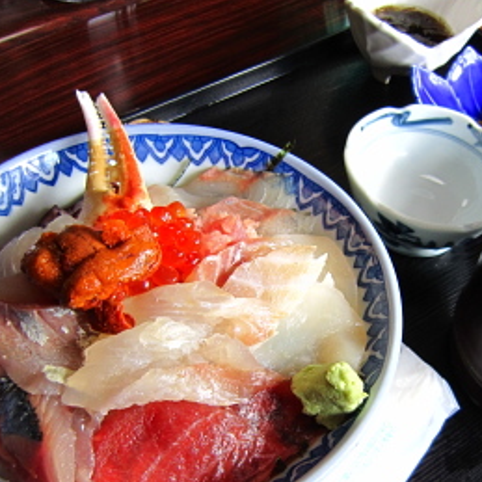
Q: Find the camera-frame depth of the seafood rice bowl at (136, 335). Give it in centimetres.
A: Somewhere near 26.5 cm.
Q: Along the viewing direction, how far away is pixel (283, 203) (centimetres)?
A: 33.1 cm or so.
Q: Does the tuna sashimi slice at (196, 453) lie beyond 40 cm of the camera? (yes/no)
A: no
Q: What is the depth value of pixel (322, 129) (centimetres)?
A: 41.5 cm.
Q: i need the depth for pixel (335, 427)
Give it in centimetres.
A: I'd say 27.2 cm.
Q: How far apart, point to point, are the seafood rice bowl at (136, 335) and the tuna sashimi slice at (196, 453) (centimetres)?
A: ~4.1 cm
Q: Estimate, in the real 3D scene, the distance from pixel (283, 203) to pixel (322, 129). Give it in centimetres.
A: 9.8 cm
